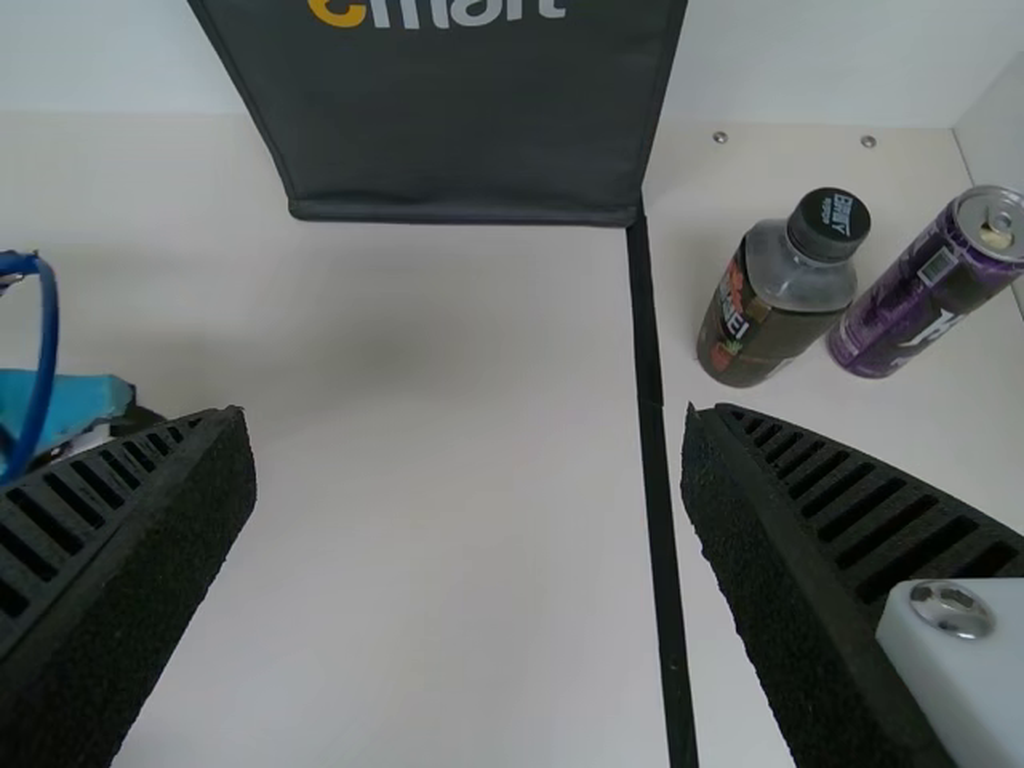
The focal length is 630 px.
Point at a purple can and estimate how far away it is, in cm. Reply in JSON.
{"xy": [968, 255], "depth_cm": 36.1}
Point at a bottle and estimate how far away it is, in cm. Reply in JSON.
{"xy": [788, 287], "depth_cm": 37.1}
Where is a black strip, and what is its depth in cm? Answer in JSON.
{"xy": [680, 728], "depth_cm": 38.3}
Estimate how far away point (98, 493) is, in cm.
8.5
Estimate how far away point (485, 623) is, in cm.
40.7
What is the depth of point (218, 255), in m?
0.53
